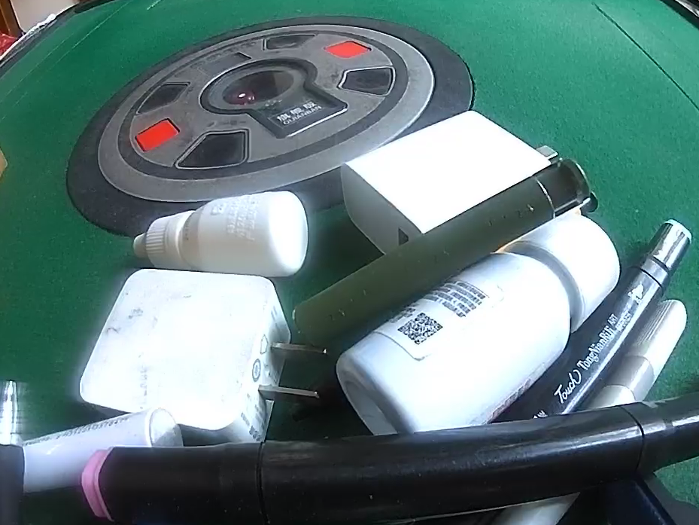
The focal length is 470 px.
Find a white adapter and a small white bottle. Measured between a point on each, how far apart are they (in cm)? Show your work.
White adapter: pixel (186, 343), depth: about 11.1 cm
Small white bottle: pixel (457, 356), depth: about 9.7 cm
Difference in the image plane: about 6.8 cm
Depth difference = 11.1 - 9.7 = 1.4 cm
Distance = sqrt(difference in the image plane^2 + depth difference^2) = sqrt(6.8^2 + 1.4^2) = 6.9 cm
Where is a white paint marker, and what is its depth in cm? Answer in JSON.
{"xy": [56, 458], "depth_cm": 8.4}
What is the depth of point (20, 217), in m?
0.18
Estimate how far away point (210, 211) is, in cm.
13.8
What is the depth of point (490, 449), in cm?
8.1
